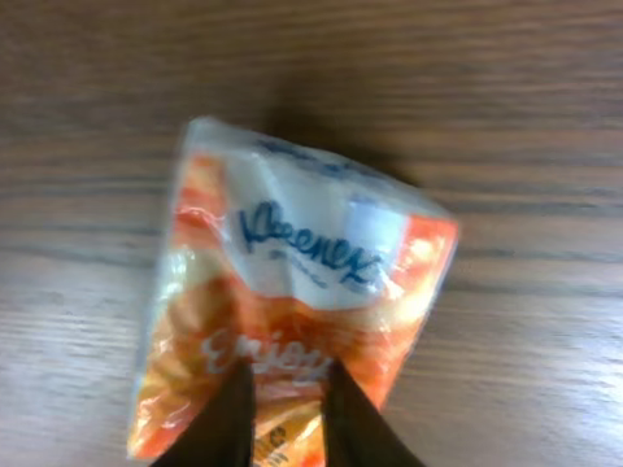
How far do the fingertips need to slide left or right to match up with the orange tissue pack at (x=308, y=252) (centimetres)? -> Maybe 0.4 cm to the right.
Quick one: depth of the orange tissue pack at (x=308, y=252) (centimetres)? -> 8.0 cm, roughly.
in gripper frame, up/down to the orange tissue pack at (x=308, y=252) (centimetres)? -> The orange tissue pack at (x=308, y=252) is 3.4 cm up.
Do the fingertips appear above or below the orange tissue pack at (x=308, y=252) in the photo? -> In the photo, the fingertips are below the orange tissue pack at (x=308, y=252).
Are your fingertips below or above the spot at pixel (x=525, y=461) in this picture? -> In the picture, the fingertips are above the spot at pixel (x=525, y=461).
